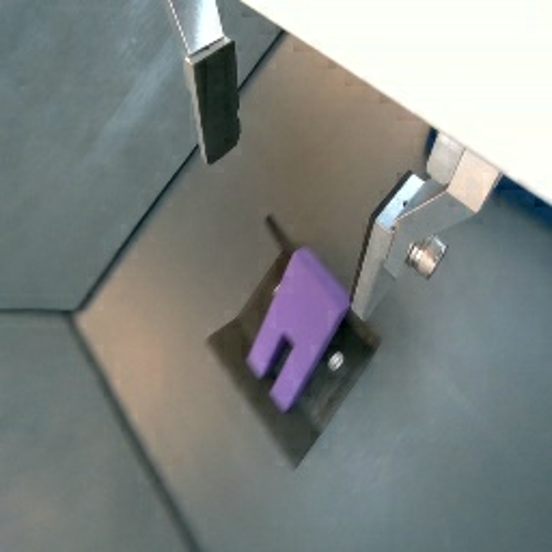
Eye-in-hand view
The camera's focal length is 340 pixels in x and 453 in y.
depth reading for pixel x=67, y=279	15.6in
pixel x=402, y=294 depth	12.6in
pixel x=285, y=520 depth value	12.2in
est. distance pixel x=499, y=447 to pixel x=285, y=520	7.5in
